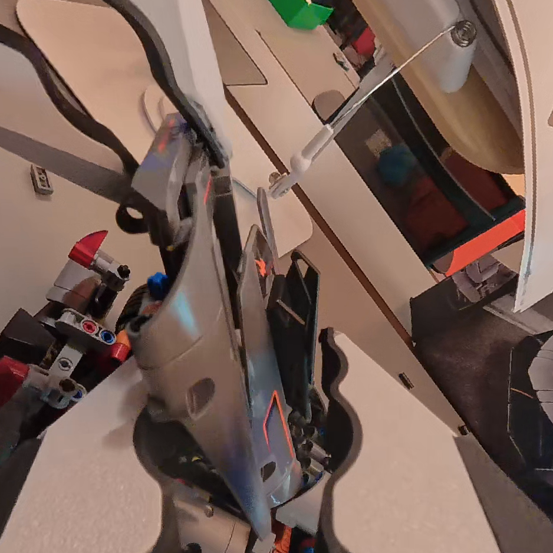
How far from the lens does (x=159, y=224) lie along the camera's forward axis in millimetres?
105

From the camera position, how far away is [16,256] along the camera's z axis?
0.23m

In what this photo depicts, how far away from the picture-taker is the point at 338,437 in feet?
0.33

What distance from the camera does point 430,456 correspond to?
0.276 feet

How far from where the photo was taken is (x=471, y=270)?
47.9cm

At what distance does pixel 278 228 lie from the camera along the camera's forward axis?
1.337 ft

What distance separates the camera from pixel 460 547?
65mm
